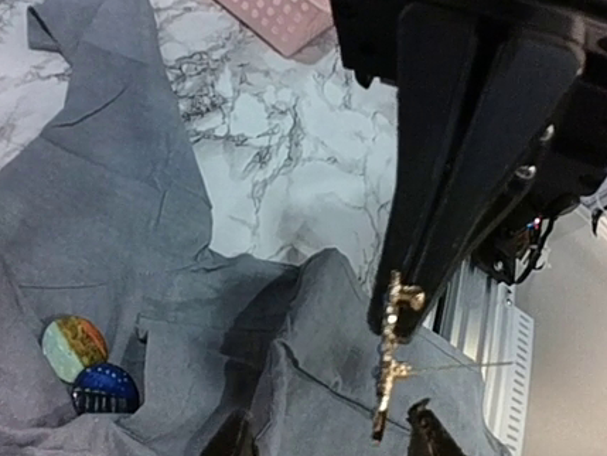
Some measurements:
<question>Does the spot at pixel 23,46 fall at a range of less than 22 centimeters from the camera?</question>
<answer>No</answer>
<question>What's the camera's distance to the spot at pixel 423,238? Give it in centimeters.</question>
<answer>That's 10.4 centimeters.</answer>
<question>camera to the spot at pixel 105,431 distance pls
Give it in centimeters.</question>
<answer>About 23.3 centimeters.</answer>
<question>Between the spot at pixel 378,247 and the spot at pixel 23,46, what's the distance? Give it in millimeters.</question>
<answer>381 millimeters or so.</answer>
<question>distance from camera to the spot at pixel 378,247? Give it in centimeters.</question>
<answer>45.7 centimeters from the camera.</answer>
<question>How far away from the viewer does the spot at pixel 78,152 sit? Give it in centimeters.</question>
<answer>It's 34.5 centimeters away.</answer>
